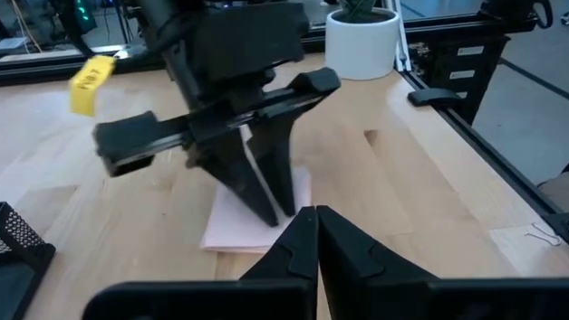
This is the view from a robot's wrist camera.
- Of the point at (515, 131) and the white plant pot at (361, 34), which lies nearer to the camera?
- the white plant pot at (361, 34)
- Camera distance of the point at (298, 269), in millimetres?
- 61 mm
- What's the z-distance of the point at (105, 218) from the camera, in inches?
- 9.3 in
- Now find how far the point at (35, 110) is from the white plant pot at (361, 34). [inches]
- 17.8 in
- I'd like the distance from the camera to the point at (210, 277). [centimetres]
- 18.8 cm
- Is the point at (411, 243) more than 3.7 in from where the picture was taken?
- yes
